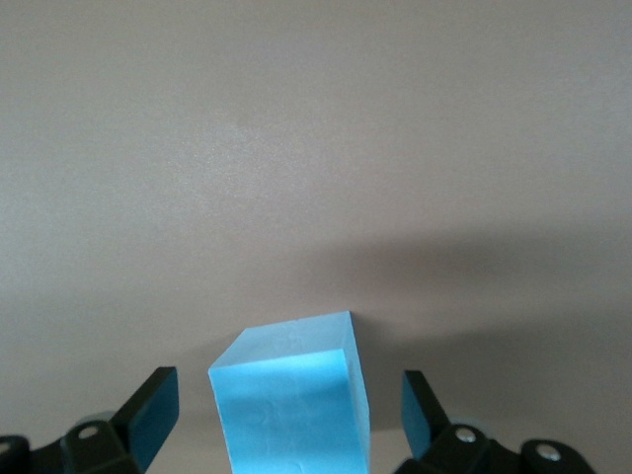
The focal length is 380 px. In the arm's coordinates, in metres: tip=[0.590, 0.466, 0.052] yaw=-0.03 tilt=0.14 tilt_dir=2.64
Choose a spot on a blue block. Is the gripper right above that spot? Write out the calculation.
Blue block: at (288, 384)
Going straight down, the gripper lands at: (293, 377)
Error right in the picture ≈ 0.002 m
Error up in the picture ≈ 0.005 m
Picture right, in the arm's axes = (cos(yaw), sin(yaw)) = (cos(-0.03), sin(-0.03)) = (1.000, -0.030)
Picture up, in the arm's axes = (-sin(yaw), cos(yaw)) = (0.030, 1.000)
Move = error right * picture right + error up * picture up = 0.002 * (1.000, -0.030) + 0.005 * (0.030, 1.000) = (0.002, 0.005) m
New position = tip + move = (0.590, 0.466) + (0.002, 0.005) = (0.592, 0.471) m
Distance to move = sqrt(0.002^2 + 0.005^2) = 0.005 m
Lined up (within 0.02 m)? 0.005 < 0.02, so yes
